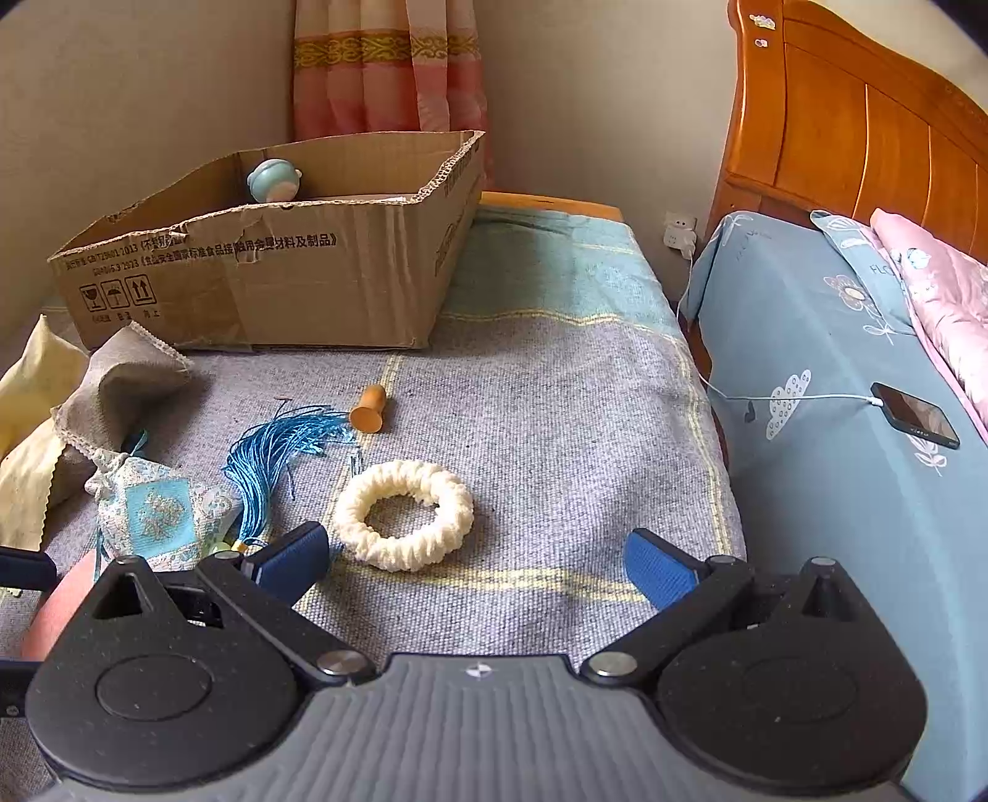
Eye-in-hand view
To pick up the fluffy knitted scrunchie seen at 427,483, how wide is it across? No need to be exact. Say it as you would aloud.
two inches
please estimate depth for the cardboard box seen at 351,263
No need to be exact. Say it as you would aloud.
seven inches
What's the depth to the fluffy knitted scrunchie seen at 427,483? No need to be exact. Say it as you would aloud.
six inches
